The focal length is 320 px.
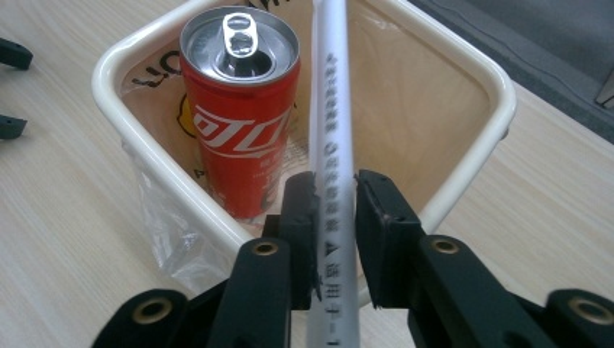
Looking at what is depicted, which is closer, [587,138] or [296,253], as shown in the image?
[296,253]

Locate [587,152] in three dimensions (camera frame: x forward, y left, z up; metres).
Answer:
(0.341, -0.308, 0.024)

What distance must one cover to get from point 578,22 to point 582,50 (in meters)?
0.20

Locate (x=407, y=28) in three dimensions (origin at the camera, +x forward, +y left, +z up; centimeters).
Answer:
(17.9, -5.8, 8.4)

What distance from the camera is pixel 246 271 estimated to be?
2.51 inches

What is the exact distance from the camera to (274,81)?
0.14 m

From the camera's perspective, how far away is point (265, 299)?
57 mm

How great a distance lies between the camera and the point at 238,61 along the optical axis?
0.455ft

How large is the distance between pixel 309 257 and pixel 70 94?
333 millimetres

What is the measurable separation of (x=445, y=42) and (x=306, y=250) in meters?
0.15

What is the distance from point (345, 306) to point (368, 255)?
0.02 meters

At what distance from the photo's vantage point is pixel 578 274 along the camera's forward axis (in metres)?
0.28

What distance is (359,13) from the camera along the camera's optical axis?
193 mm

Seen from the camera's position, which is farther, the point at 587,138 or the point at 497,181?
the point at 587,138

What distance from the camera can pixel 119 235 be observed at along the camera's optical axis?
24.8 cm

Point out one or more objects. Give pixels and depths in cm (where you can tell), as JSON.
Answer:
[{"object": "red soda can", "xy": [241, 123], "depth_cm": 15.0}, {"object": "cream plastic bin", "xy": [123, 55], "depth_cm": 14.4}, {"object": "long white tube", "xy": [333, 131], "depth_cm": 11.0}, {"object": "clear plastic liner", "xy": [170, 232]}]

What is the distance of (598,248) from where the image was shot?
0.29 metres

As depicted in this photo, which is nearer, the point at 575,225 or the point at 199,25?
the point at 199,25
